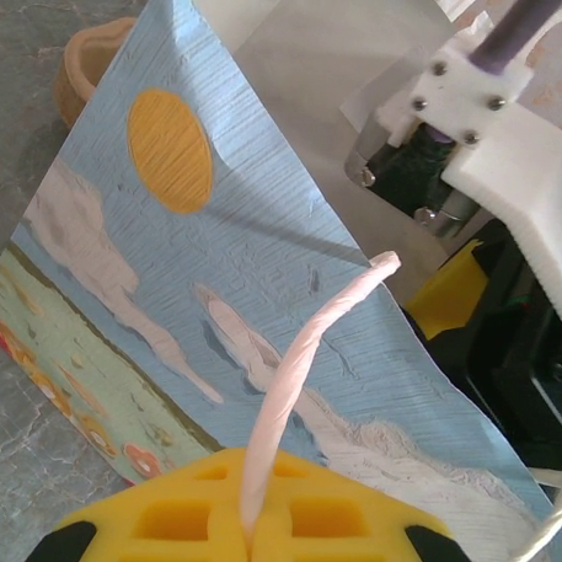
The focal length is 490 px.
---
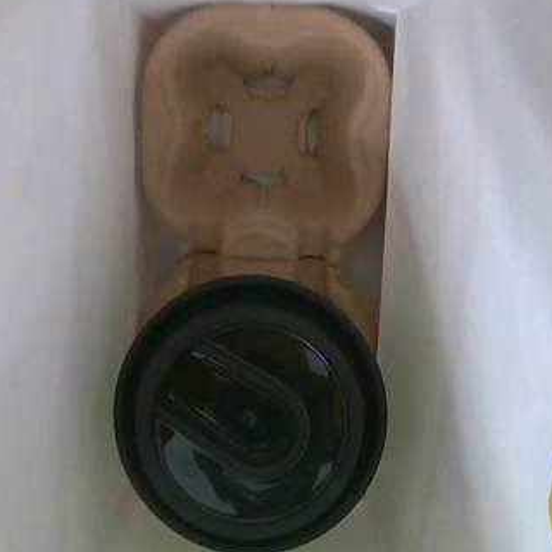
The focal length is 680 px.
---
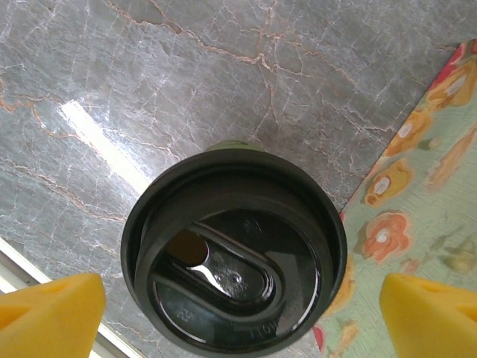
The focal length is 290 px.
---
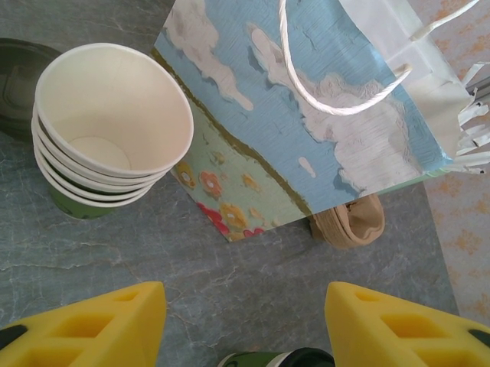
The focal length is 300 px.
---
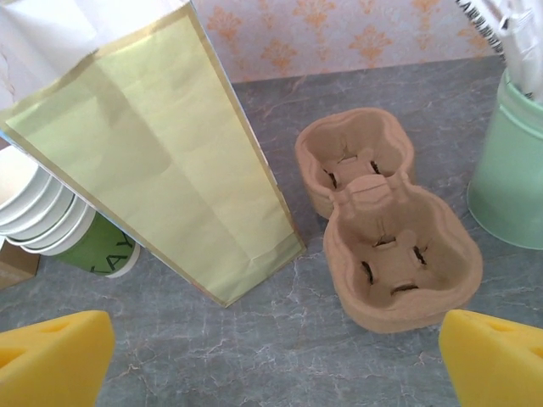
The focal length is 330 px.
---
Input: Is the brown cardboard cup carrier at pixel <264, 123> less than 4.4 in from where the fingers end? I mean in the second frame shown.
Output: No
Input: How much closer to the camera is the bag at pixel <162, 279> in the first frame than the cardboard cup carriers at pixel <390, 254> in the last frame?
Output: 5.6 in
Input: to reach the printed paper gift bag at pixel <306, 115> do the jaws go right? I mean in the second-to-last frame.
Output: Yes
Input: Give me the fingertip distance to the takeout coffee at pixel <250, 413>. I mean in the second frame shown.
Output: 5.0 in
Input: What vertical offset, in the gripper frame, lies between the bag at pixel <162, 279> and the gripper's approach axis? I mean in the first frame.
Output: 0.4 in up
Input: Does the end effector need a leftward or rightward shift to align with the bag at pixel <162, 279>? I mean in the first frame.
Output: Left
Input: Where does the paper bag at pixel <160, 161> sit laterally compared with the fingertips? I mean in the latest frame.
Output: 2.8 in left
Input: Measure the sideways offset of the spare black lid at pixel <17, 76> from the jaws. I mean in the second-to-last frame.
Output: 8.1 in left
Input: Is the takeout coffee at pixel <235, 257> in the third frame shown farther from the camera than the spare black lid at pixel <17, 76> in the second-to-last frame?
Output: No
